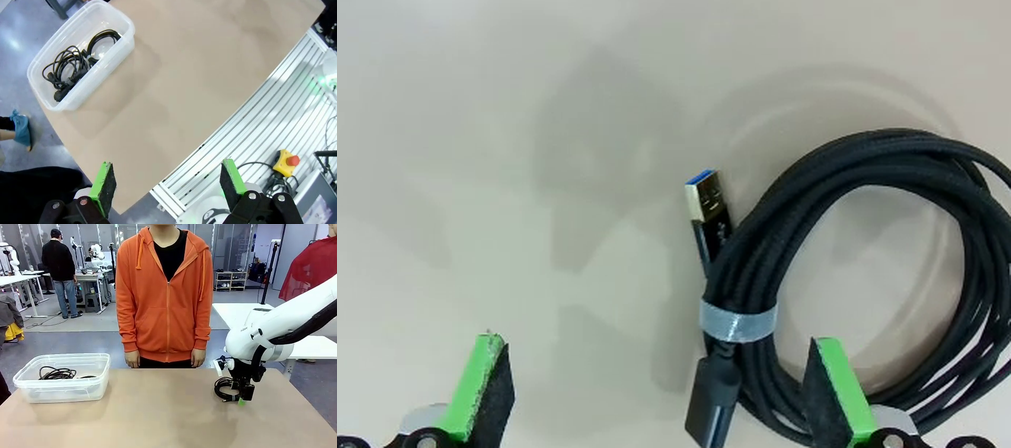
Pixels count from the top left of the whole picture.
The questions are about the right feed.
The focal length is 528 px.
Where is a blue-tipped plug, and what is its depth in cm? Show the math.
Position in the image: (706, 205)
Opposite edges: (699, 174), (718, 251)
Apparent size = √((718 - 699)² + (251 - 174)²) = 79 px
True size ≈ 2.5 cm
Depth = focal length · true size / apparent size = 528 · 2.5 / 79 = 16.7 cm
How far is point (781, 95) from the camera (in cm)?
15.9
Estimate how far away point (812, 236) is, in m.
0.173
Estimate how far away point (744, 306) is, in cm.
15.7
